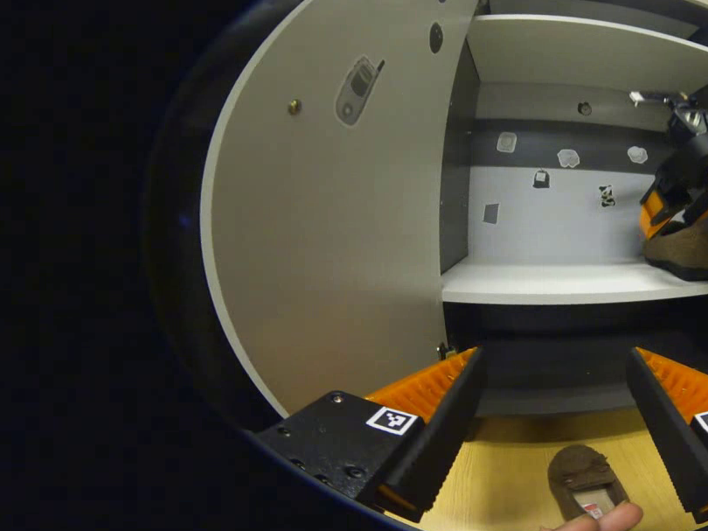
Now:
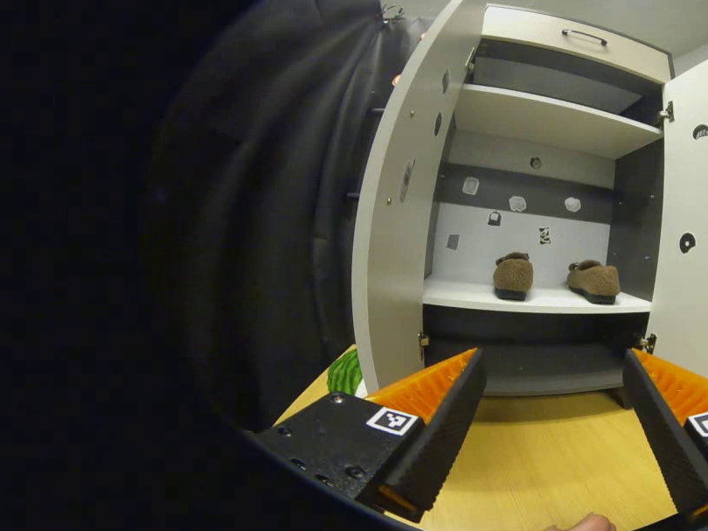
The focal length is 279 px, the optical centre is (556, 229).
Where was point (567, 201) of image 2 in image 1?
[630, 151]
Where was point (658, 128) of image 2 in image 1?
out of view
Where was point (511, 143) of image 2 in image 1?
[551, 88]
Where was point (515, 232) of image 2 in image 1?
[568, 194]
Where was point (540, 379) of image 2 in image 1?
[616, 388]
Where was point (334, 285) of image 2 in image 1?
hidden
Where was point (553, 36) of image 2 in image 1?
out of view
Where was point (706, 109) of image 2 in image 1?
out of view
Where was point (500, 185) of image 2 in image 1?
[544, 139]
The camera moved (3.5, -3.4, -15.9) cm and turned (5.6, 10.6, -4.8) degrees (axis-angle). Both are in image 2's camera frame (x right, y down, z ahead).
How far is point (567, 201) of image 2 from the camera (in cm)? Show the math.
In image 1: (630, 151)
Lens distortion: too large to triangulate
Estimated depth ≈ 77.2 cm
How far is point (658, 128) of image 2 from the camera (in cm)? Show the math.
In image 1: out of view, so can't triangulate
Estimated depth ≈ 59.5 cm
